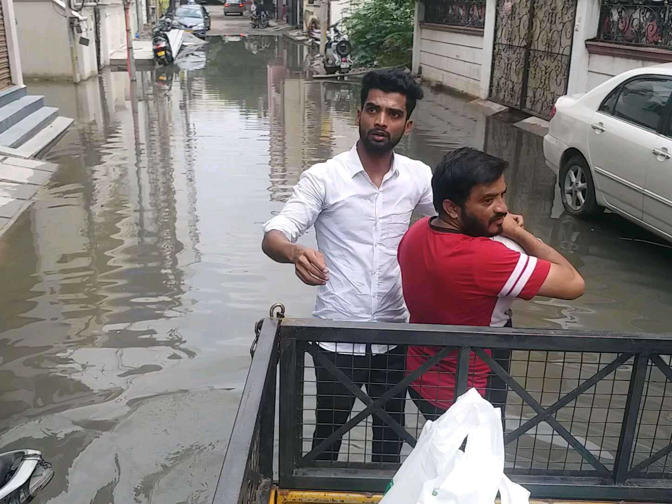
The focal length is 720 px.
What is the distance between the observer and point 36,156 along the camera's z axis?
31.6 feet

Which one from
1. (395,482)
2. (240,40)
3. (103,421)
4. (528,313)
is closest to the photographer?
(395,482)

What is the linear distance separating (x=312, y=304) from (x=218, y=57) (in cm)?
2287

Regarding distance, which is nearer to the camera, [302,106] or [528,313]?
[528,313]

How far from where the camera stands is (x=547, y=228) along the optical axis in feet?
22.8

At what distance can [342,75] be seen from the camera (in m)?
20.3

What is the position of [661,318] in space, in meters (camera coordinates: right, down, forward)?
(2.24, 0.46, 4.98)

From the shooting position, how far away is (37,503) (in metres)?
3.10

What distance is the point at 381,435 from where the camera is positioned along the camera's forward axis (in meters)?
2.55

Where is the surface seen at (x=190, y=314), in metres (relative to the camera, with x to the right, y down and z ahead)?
(-1.01, 0.43, 4.99)

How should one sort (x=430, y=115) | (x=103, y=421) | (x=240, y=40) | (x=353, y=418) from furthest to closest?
(x=240, y=40) → (x=430, y=115) → (x=103, y=421) → (x=353, y=418)

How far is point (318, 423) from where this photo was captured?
250 centimetres

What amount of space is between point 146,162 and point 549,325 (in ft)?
20.5

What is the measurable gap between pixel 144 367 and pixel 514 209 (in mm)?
4610

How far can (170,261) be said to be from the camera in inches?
234

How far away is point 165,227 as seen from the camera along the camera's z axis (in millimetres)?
6810

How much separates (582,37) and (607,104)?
5.08 m

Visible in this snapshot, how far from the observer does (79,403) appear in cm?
389

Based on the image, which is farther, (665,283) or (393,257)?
(665,283)

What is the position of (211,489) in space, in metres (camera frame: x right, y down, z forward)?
(-0.56, 1.07, 3.24)

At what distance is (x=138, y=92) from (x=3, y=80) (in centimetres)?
470

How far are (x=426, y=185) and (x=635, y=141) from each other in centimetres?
401

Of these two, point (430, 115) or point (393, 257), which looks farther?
point (430, 115)
